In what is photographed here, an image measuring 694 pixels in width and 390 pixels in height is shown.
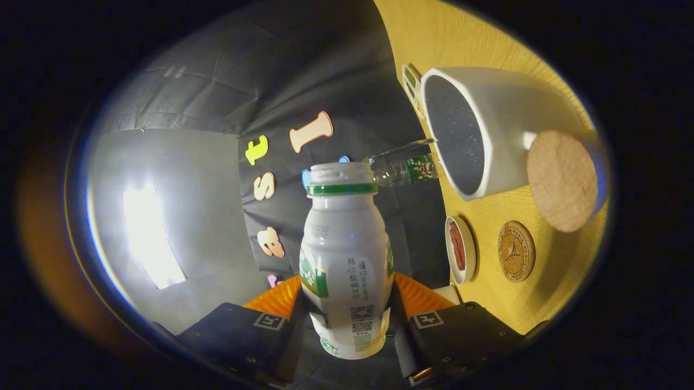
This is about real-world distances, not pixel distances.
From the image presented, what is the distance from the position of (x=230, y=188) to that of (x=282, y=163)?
2.395 ft

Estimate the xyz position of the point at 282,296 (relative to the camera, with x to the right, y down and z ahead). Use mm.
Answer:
(-44, 68, 91)

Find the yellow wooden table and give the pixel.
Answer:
(477, 38)

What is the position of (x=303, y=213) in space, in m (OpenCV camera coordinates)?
(-0.278, 0.075, 0.978)

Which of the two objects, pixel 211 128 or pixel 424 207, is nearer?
pixel 424 207

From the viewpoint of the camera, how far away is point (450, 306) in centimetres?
7.2

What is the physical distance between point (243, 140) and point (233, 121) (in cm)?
23.0

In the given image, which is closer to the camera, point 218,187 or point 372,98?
point 372,98

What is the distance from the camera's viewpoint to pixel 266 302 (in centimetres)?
8.1

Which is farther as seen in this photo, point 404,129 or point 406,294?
point 404,129

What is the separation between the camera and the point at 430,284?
26.75 inches

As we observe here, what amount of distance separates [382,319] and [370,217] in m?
0.083

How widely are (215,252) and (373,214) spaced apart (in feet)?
5.553

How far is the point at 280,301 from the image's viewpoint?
0.085 metres

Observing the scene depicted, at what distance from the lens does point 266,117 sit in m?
1.053

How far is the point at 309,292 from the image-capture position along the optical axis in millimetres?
94

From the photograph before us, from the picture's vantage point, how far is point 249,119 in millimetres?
1115

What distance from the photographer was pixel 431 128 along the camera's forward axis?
11.1 centimetres
